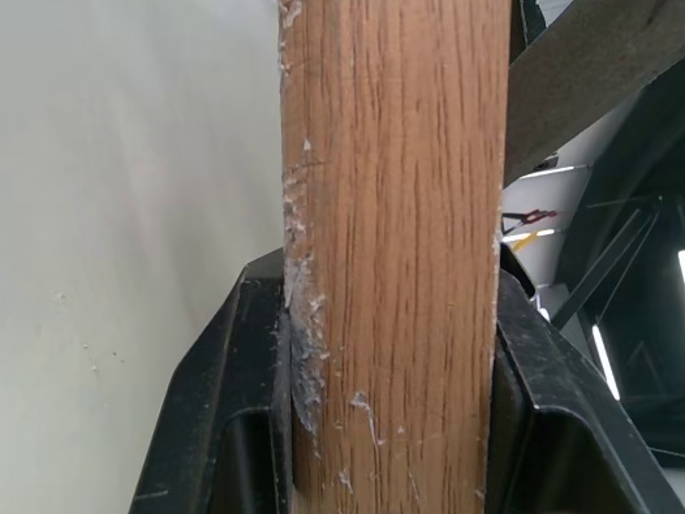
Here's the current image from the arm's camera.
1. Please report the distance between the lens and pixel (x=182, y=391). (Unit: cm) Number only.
6.0
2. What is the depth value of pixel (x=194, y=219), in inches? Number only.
9.9
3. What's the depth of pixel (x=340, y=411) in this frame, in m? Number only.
0.064
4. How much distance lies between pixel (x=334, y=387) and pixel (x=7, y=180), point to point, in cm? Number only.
13.7
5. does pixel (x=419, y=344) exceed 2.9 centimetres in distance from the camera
Yes.
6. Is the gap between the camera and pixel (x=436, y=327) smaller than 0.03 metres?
No.
